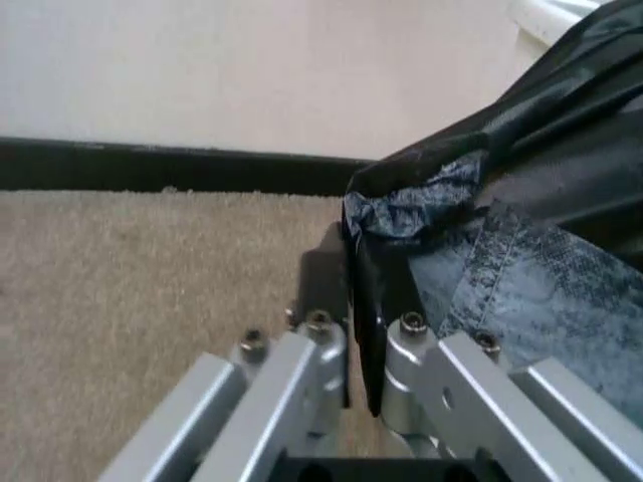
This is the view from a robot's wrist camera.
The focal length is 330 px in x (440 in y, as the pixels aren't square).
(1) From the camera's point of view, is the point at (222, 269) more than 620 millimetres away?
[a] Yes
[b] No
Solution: [b] No
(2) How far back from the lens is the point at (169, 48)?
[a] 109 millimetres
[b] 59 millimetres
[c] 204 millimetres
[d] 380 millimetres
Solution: [d] 380 millimetres
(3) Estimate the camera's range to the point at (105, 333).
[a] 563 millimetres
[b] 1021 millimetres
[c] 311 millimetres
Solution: [c] 311 millimetres
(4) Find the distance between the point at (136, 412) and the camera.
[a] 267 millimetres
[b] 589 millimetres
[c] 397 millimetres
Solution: [a] 267 millimetres
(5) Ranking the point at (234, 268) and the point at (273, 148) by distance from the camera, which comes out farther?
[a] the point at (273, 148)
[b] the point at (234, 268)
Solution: [a] the point at (273, 148)
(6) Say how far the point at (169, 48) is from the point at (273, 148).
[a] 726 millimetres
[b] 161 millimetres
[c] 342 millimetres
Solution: [b] 161 millimetres
